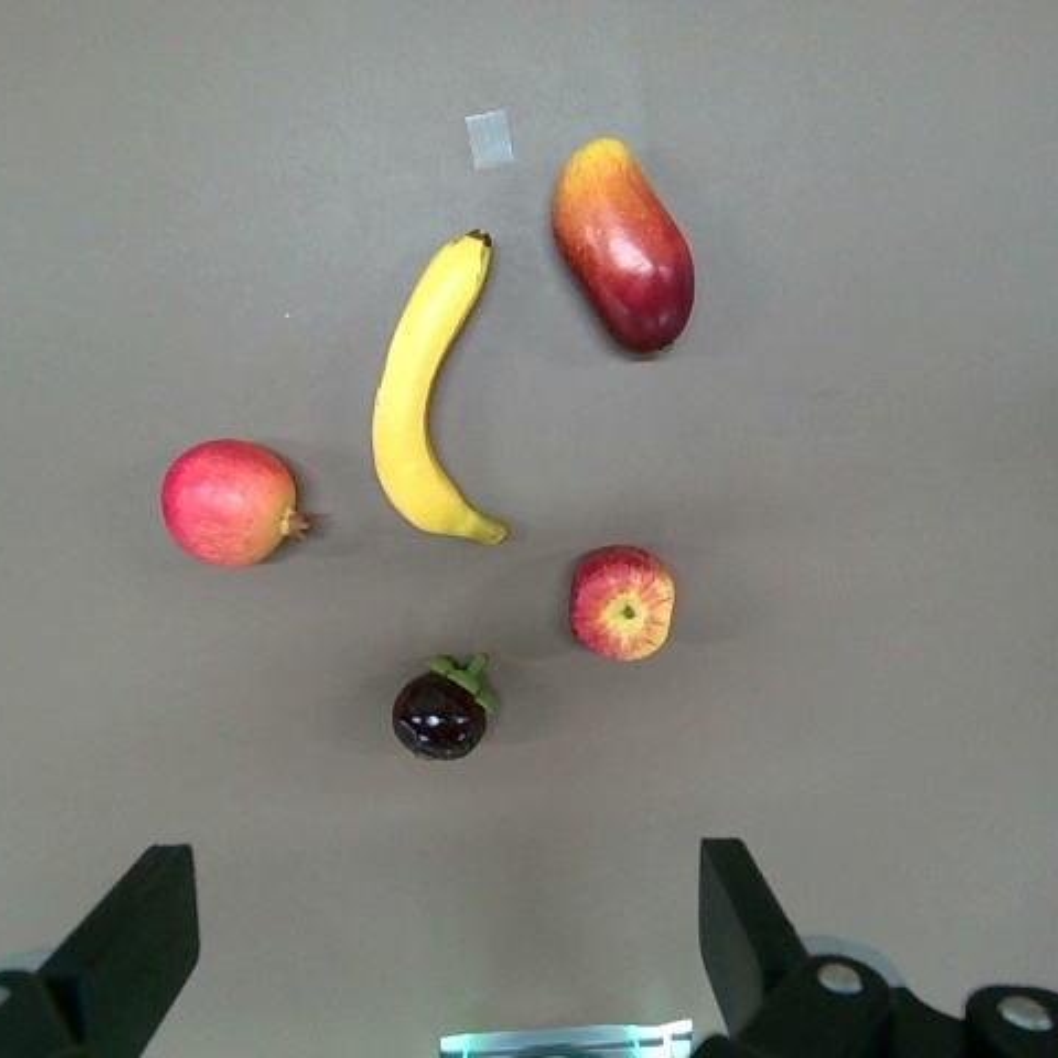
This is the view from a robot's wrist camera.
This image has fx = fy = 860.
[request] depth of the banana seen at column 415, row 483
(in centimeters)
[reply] It's 52.2 cm away.
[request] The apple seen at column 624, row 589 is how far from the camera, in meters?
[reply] That's 0.511 m.
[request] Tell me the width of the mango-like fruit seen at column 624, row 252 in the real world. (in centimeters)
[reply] About 6.1 cm across.
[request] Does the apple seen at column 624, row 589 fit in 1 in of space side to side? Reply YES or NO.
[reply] NO
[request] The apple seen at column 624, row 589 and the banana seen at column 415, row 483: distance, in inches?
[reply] 5.6 in
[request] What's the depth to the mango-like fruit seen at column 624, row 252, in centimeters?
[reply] 47.1 cm.
